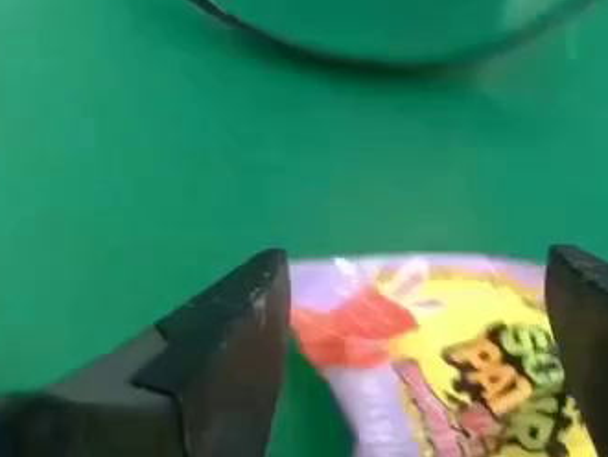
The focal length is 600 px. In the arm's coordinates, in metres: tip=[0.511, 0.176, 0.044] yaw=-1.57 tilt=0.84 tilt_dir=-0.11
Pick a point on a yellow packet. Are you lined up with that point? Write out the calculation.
Yellow packet: at (415, 304)
Spot straight below the gripper: (389, 318)
Gap right in the image ≈ 0.006 m
Gap up in the image ≈ 0.003 m
Image right, in the arm's axes = (cos(yaw), sin(yaw)) = (cos(-1.57), sin(-1.57)) = (0.001, -1.000)
Image up, in the arm's axes = (-sin(yaw), cos(yaw)) = (1.000, 0.001)
Move = gap right × image right + gap up × image up = 0.006 × (0.001, -1.000) + 0.003 × (1.000, 0.001) = (0.003, -0.006) m
New position = tip + move = (0.511, 0.176) + (0.003, -0.006) = (0.514, 0.170) m
Distance to move = √(0.003² + (-0.006)²) = 0.007 m
Lined up (within 0.02 m)? 0.007 < 0.02, so yes
